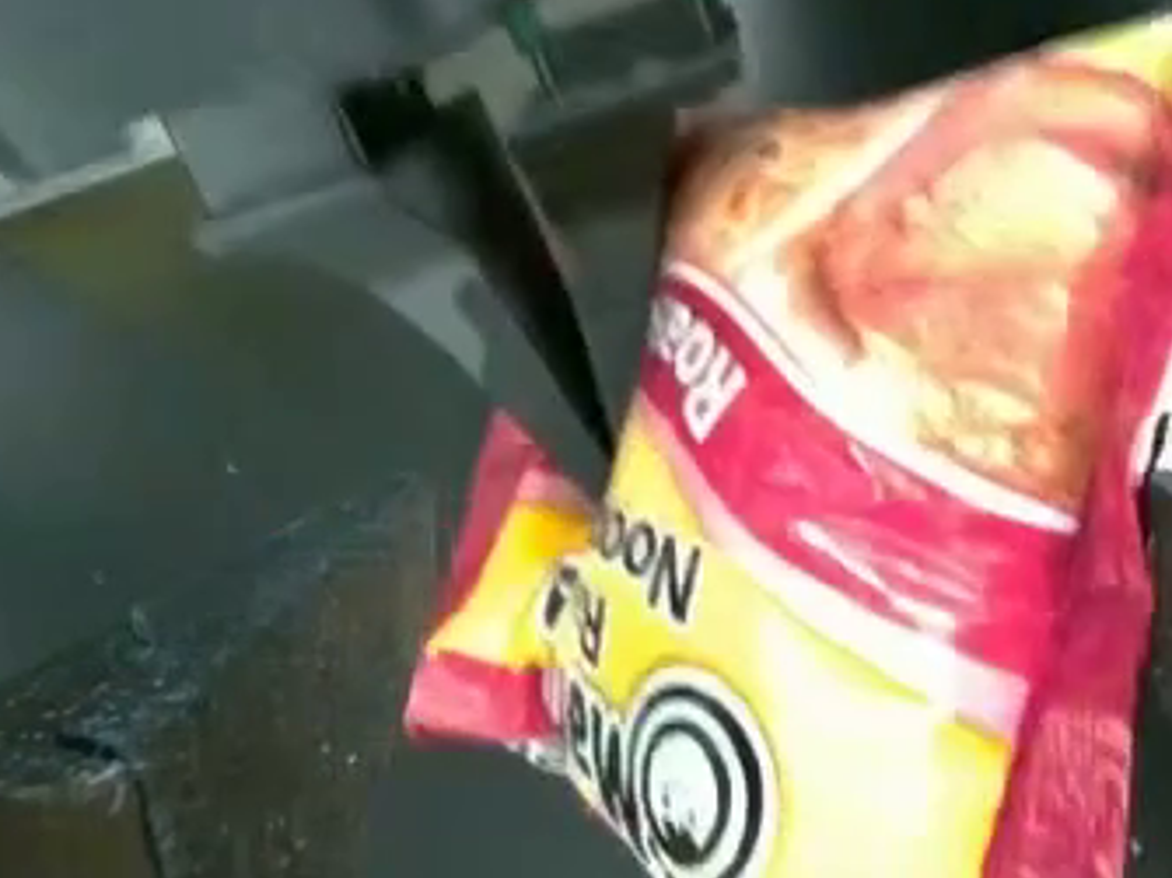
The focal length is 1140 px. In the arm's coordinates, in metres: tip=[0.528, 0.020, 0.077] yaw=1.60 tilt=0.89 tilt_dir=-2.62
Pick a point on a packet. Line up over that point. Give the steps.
Packet: pixel (809, 645)
Spot straight below the gripper: (876, 571)
Offset right in the picture: about -0.009 m
Offset up in the picture: about -0.008 m
Picture right, in the arm's axes = (cos(yaw), sin(yaw)) = (cos(1.60), sin(1.60)) = (-0.029, 1.000)
Picture up, in the arm's axes = (-sin(yaw), cos(yaw)) = (-1.000, -0.029)
Move = offset right * picture right + offset up * picture up = -0.009 * (-0.029, 1.000) + (-0.008) * (-1.000, -0.029) = (0.008, -0.009) m
New position = tip + move = (0.528, 0.020) + (0.008, -0.009) = (0.536, 0.011) m
Length of the move = sqrt(0.008^2 + (-0.009)^2) = 0.012 m
Already lined up (within 0.02 m)? 0.012 < 0.02, so yes
